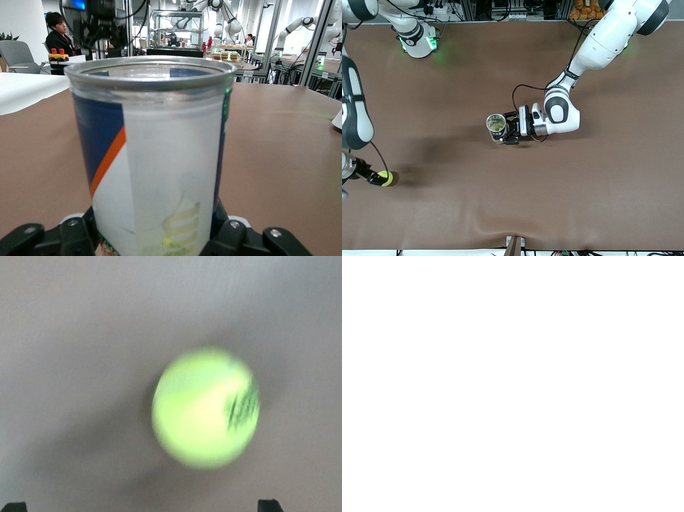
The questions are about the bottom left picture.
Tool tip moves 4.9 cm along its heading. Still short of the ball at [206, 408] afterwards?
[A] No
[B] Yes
B
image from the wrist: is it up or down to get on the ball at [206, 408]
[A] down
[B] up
B
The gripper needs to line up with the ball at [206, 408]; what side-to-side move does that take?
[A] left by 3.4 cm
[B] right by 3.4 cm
B
